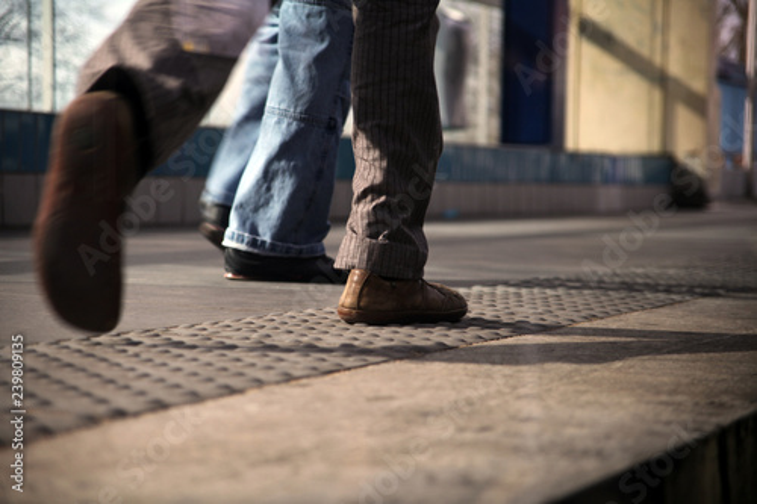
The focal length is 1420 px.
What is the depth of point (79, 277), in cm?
176.5
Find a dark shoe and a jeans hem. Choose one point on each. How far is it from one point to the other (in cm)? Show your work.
Dark shoe: pixel (85, 211), depth ~ 176.2 cm
Jeans hem: pixel (270, 245), depth ~ 259.3 cm
Difference across the image ~ 17.1 cm
Depth difference = 259.3 - 176.2 = 83.1 cm
Distance = sqrt(difference across the image**2 + depth difference**2) = sqrt(17.1**2 + 83.1**2) = 84.8 cm
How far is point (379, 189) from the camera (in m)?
2.096
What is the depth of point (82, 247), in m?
1.760
